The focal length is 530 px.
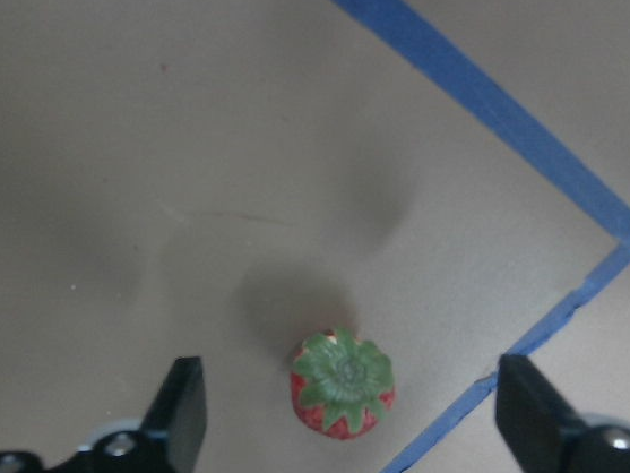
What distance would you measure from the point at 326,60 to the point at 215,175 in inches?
1.61

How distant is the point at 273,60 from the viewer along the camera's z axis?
12.9 centimetres

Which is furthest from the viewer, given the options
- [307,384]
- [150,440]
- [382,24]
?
[307,384]

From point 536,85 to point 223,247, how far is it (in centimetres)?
9.6

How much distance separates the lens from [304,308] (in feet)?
0.540

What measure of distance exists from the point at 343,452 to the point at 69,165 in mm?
140

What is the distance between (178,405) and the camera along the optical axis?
0.401 feet

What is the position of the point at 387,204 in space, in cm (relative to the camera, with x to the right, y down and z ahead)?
(2.1, -0.9, 15.2)

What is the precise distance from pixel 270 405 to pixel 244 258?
0.196ft

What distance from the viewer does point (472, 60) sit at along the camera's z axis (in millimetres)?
137

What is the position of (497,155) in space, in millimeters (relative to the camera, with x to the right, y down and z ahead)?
(52, -23, 151)

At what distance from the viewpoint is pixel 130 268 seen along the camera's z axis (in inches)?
5.84

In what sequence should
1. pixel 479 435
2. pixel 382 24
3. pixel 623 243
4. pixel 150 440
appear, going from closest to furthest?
pixel 150 440
pixel 382 24
pixel 623 243
pixel 479 435

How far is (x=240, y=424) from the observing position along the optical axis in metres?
0.184

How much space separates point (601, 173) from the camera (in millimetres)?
160

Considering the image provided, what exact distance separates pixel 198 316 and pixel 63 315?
0.038 meters

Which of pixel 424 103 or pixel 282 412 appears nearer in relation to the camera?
pixel 424 103

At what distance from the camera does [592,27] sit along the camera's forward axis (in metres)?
0.138

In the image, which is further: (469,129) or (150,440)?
(469,129)

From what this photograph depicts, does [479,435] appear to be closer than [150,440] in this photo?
No

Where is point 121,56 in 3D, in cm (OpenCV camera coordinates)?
(-4.5, -4.2, 12.3)

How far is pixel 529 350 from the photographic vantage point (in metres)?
0.190

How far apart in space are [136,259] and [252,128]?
4.9 centimetres
